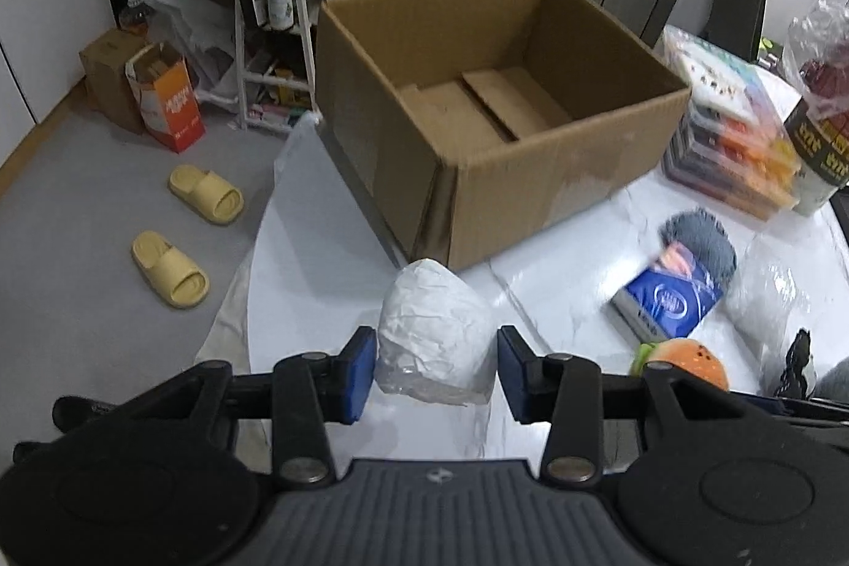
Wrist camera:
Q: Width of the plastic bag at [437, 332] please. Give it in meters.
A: Something like 0.038 m.
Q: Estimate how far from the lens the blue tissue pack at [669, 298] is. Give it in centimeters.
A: Roughly 25.6 cm.
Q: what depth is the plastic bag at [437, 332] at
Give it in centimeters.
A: Close to 14.1 cm.
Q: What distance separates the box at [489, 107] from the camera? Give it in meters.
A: Close to 0.355 m.
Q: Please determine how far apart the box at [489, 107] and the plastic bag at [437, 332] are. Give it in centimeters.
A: Close to 25.3 cm.
